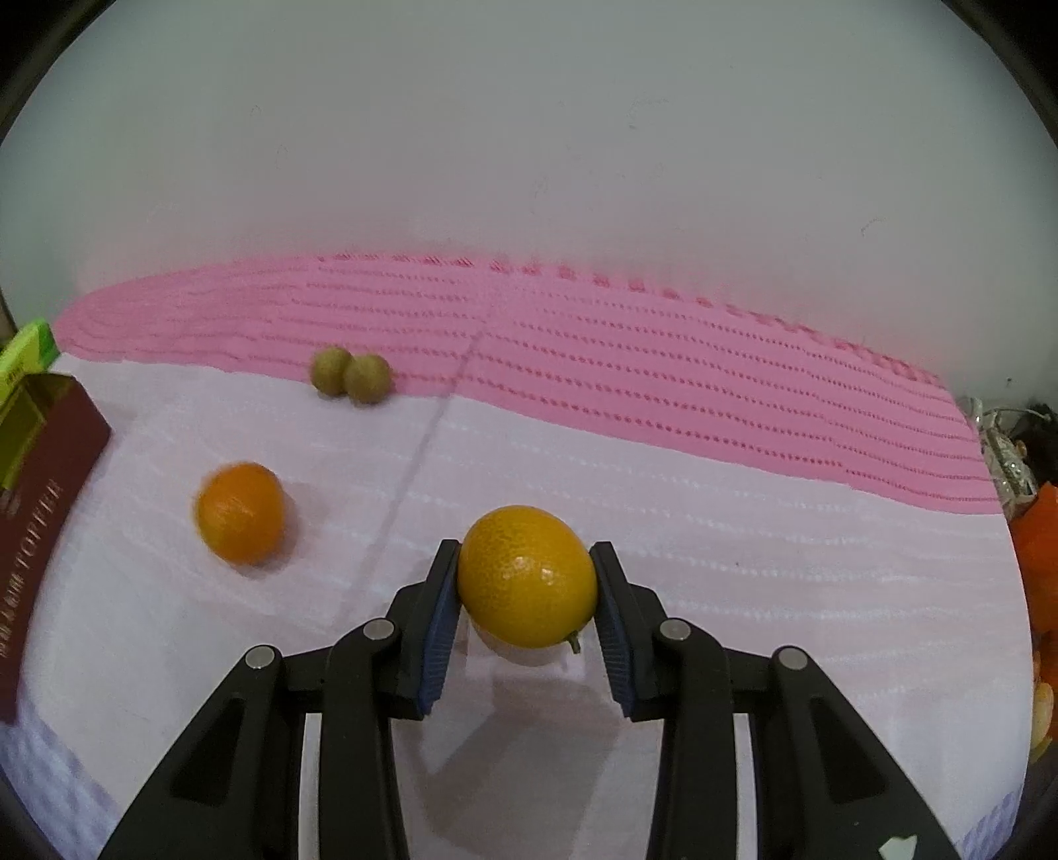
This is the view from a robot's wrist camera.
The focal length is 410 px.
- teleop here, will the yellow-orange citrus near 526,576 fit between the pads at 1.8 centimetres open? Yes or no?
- no
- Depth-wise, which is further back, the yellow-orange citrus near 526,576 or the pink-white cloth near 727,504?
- the pink-white cloth
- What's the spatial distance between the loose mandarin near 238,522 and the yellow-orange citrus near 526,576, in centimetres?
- 10.0 centimetres
